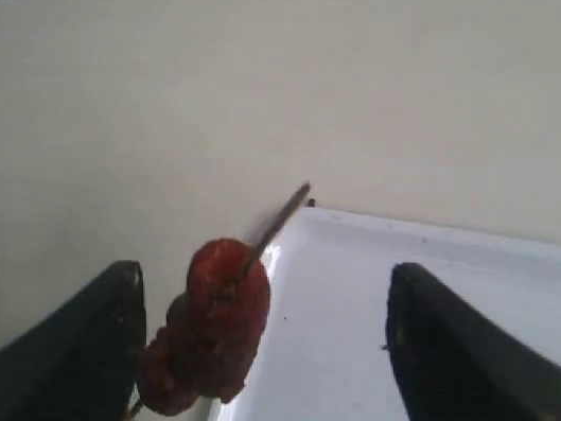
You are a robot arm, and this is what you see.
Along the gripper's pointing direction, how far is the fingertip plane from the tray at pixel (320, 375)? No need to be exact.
11cm
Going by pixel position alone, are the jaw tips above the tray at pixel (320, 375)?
yes
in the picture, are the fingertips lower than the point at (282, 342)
no
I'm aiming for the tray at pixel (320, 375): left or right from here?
right
